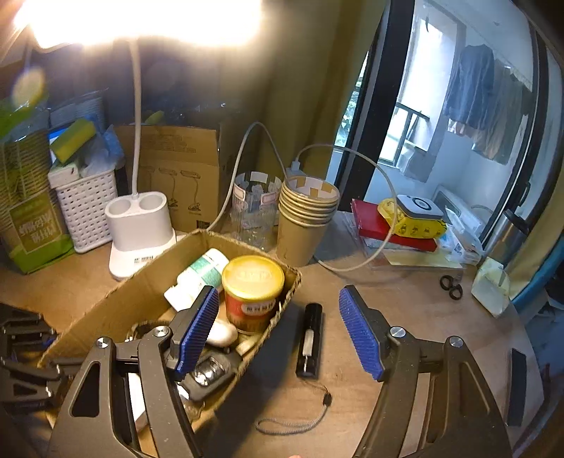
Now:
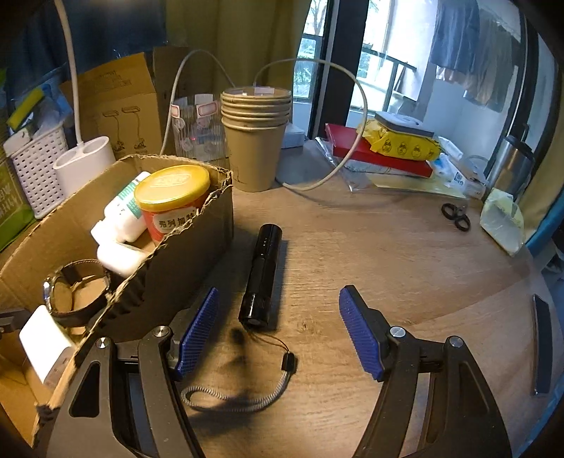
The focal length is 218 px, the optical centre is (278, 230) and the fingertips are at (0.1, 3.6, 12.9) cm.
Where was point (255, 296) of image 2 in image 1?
[308, 358]
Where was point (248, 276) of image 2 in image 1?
[300, 342]
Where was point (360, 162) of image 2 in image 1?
[378, 241]
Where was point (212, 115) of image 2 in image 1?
[273, 202]
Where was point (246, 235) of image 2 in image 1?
[294, 307]
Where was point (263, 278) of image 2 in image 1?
[314, 345]
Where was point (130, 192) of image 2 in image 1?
[204, 267]
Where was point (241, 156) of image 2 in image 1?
[293, 242]
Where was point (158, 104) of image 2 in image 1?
[219, 177]
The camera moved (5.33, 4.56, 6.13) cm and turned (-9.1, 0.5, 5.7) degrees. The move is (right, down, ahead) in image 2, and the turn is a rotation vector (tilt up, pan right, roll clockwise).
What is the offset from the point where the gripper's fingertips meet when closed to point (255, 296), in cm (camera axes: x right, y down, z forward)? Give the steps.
Match in image 1: (308, 358)
Lens distortion: too large to triangulate
Estimated depth ≈ 13.9 cm
Right of the camera ≈ -1.5 cm
Down from the camera ≈ 4.4 cm
Offset = (right, down, depth) − fingertips = (-1.5, 4.4, 13.9) − (0.1, 3.6, 12.9) = (-1.6, 0.8, 1.0) cm
Between the fingers? maybe
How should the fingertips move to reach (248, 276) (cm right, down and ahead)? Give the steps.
Match in image 1: (300, 342)
Lens distortion: too large to triangulate
Estimated depth ≈ 15.6 cm
Right of the camera = (x − centre x) × depth / focal length = (248 − 278) × 15.6 / 218 = -2.1 cm
Down from the camera = (y − centre y) × depth / focal length = (276 − 230) × 15.6 / 218 = 3.3 cm
Offset = (right, down, depth) − fingertips = (-2.1, 3.3, 15.6) − (0.1, 3.6, 12.9) = (-2.2, -0.3, 2.7) cm
Between the fingers? no
